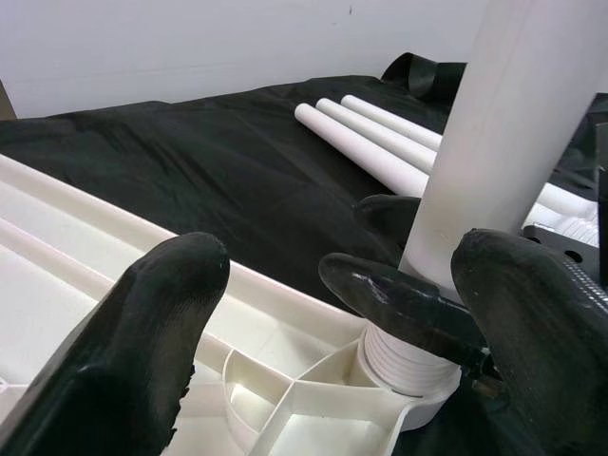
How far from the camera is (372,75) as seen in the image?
0.755 m

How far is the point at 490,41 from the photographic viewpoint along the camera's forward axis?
0.122 metres

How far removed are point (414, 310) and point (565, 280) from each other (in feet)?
0.270

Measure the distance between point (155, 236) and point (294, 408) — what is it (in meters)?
0.170

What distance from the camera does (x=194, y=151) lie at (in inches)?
17.36

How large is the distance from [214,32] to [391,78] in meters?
0.350

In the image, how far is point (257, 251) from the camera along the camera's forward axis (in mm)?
332

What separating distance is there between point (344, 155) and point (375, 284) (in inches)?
13.50

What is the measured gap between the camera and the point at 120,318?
0.062 m

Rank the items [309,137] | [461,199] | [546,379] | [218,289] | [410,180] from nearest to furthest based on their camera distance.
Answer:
1. [546,379]
2. [218,289]
3. [461,199]
4. [410,180]
5. [309,137]

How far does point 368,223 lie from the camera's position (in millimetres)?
232

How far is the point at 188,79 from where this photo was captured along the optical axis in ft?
1.790

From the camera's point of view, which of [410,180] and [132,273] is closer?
[132,273]

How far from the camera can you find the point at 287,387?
0.198 m

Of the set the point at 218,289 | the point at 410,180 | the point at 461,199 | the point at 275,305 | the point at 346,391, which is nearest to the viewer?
the point at 218,289

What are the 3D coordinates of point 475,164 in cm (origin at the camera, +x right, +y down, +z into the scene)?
(5.9, -2.3, 13.7)

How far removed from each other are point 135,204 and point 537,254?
361 millimetres

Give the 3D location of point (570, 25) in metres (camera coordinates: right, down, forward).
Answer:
(0.074, -0.058, 0.108)

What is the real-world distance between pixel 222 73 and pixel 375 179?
0.307 m

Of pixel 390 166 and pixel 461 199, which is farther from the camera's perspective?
pixel 390 166

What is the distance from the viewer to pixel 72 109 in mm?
479

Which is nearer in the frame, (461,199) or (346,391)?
(461,199)

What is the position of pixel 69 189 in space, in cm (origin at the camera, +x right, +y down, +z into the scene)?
(-21.1, -3.4, 33.2)
